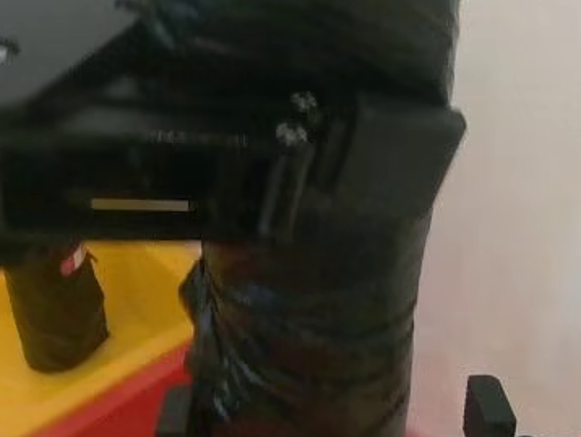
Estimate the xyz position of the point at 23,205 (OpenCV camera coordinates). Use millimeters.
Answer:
(-39, -2, 95)

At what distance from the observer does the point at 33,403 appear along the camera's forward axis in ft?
1.14

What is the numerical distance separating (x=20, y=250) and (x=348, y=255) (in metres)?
0.05

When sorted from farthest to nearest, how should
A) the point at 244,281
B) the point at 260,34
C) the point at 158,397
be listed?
the point at 158,397
the point at 244,281
the point at 260,34

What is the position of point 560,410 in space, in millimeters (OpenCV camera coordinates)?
(93, 66, 214)

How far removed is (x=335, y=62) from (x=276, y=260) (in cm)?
3.4

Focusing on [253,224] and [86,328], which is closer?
[253,224]

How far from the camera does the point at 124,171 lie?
0.10 metres

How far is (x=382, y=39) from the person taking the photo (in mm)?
101

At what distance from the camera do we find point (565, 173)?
18.8cm

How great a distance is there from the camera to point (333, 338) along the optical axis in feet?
0.39

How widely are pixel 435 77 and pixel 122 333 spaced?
1.036ft

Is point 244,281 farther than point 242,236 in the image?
Yes

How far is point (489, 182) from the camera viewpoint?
208mm

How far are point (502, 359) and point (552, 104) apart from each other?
0.308 feet

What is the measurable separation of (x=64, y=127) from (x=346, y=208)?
44mm

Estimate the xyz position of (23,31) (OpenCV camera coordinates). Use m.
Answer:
(-0.040, -0.028, 0.098)

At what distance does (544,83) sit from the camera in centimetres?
18.5

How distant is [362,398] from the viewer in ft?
0.43

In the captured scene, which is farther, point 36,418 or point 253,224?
point 36,418

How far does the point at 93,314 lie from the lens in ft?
1.17

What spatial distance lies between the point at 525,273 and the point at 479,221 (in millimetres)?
23

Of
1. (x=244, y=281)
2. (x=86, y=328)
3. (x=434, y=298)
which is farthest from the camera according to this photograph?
(x=86, y=328)
